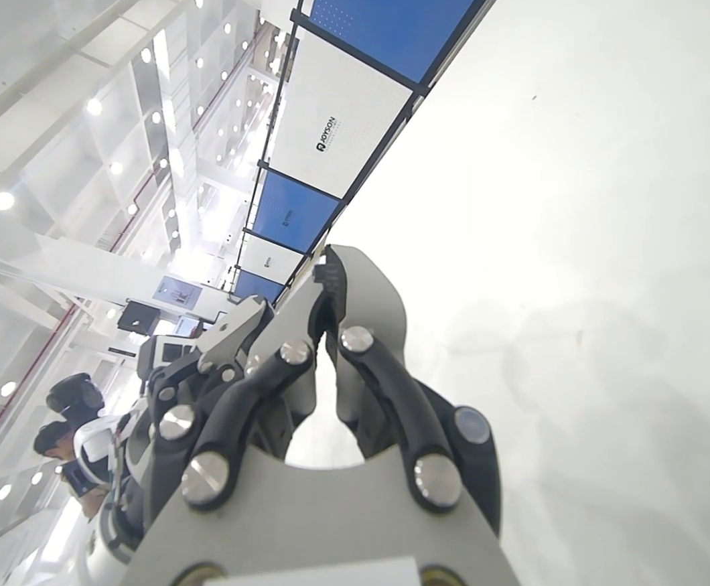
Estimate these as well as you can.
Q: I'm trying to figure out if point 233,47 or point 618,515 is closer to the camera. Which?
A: point 618,515
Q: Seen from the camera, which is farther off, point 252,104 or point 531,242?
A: point 252,104
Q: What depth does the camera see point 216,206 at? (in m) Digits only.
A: 6.29
